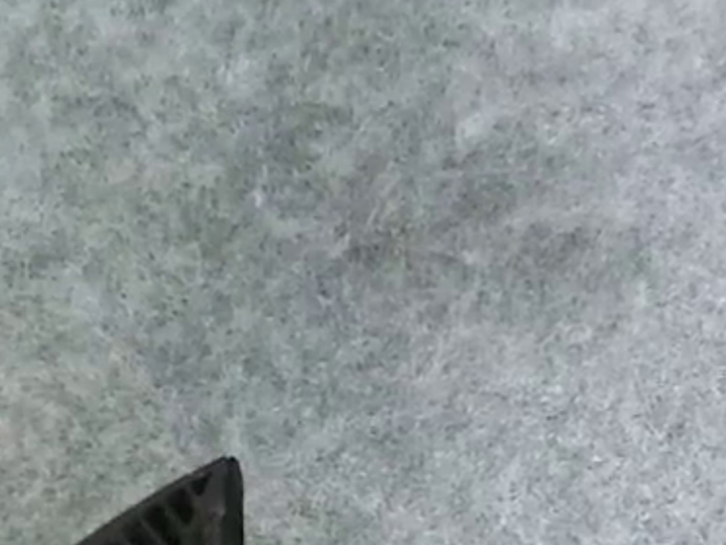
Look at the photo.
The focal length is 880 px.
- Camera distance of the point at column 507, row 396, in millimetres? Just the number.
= 174
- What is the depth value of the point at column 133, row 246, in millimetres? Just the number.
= 167
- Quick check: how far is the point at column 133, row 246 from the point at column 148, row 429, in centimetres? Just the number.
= 3.5
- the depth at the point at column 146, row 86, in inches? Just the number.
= 6.7
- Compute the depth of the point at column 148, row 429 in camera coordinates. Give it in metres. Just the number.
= 0.165
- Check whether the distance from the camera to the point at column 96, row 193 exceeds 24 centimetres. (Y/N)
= N
